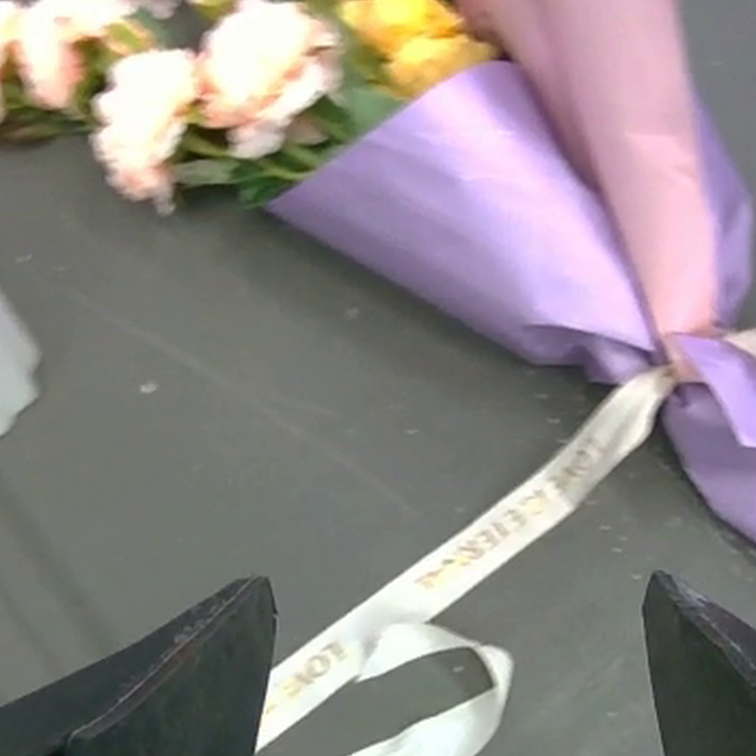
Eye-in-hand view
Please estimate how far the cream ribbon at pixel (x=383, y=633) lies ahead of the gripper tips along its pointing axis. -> 120 millimeters
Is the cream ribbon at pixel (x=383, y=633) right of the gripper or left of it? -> left
